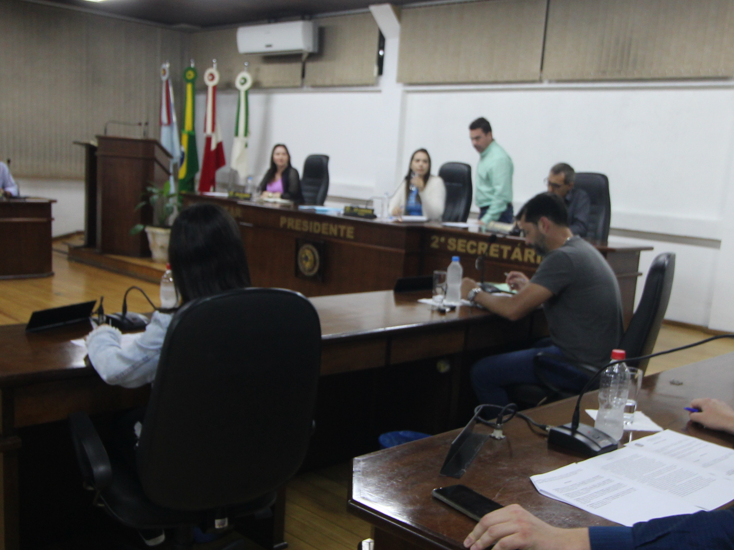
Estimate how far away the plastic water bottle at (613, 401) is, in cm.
195.5
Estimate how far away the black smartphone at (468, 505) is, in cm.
140.9
